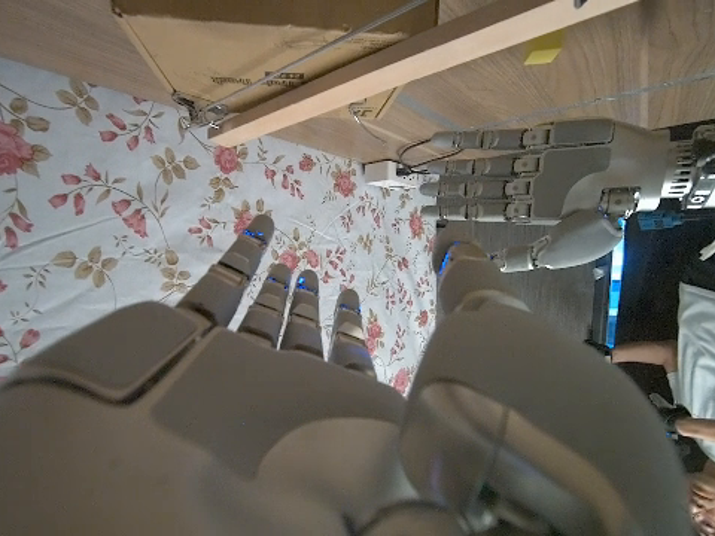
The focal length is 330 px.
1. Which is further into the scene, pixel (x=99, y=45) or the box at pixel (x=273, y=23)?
Pixel (x=99, y=45).
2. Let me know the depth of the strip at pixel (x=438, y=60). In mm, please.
226 millimetres.
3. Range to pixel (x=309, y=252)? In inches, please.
28.1 inches.
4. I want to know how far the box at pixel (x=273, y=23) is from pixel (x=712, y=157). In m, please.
0.339 metres.
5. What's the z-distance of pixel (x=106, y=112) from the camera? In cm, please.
42.5 centimetres.
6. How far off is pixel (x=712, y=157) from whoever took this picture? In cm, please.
28.8 centimetres.
